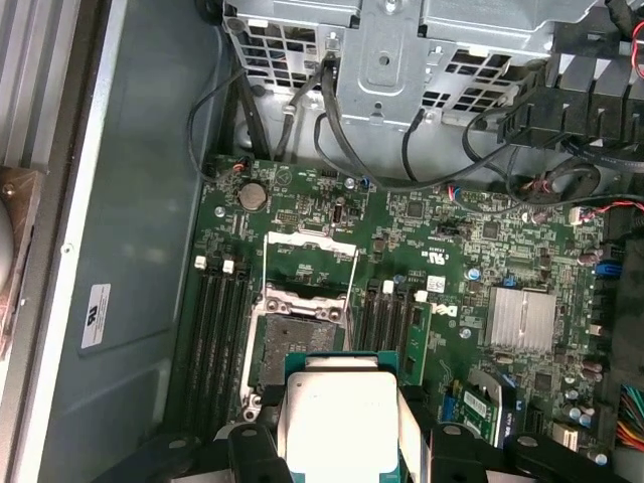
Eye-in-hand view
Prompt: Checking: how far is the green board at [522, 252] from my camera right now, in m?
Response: 0.298 metres, roughly.

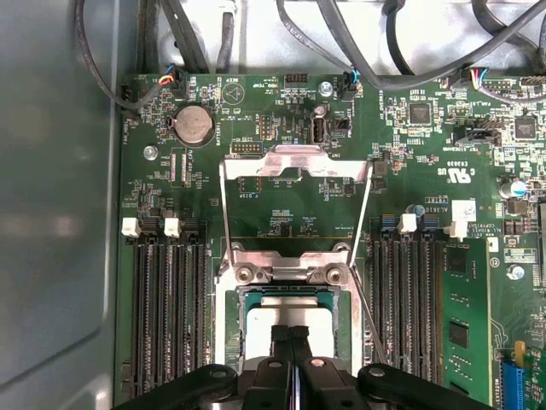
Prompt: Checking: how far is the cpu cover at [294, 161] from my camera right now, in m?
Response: 0.133 metres, roughly.

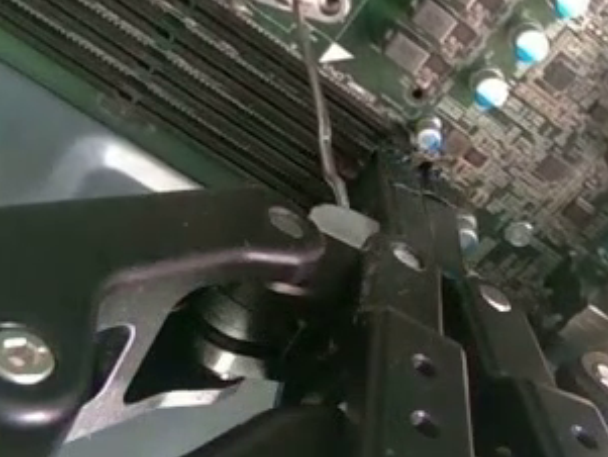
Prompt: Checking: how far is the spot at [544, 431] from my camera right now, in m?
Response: 0.088 metres, roughly.

